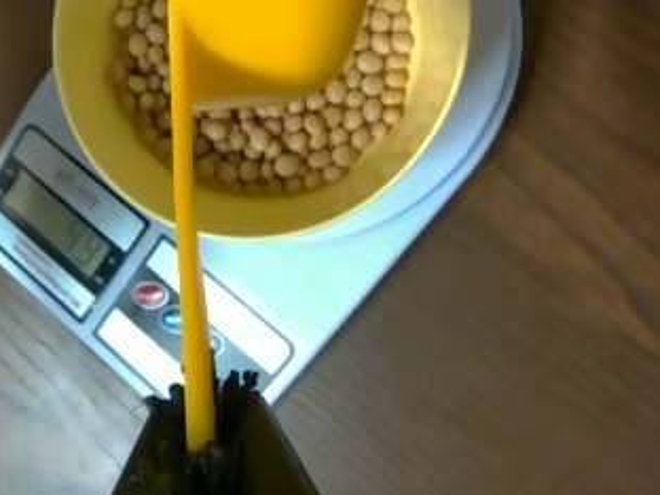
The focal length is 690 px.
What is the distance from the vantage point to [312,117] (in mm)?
223

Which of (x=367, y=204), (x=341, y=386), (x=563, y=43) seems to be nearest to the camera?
(x=367, y=204)

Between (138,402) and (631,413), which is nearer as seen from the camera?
(631,413)

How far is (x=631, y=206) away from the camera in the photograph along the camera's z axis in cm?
26.5

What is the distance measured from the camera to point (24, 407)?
29.8 cm

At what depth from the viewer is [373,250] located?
25.2 cm

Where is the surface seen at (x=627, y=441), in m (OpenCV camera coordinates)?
(0.102, 0.068, 0.273)

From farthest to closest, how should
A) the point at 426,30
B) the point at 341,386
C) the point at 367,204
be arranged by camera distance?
the point at 341,386 → the point at 426,30 → the point at 367,204

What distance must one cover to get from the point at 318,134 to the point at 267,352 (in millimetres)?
87

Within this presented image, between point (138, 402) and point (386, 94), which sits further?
point (138, 402)

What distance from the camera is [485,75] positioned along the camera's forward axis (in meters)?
0.229

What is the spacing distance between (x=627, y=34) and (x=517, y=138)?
0.050 m

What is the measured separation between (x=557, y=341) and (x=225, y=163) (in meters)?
0.138

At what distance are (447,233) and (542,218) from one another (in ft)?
0.108

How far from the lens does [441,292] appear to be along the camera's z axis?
274 mm

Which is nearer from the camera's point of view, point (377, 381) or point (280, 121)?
point (280, 121)

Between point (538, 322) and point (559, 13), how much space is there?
0.111 meters

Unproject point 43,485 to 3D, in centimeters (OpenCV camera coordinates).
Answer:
(-13.1, 11.0, 30.1)

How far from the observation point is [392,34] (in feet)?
0.734

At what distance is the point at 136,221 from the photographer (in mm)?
261

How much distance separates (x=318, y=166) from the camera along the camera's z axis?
0.228 m

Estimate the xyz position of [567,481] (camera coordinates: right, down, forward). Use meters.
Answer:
(0.084, 0.084, 0.276)

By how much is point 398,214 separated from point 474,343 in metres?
0.065
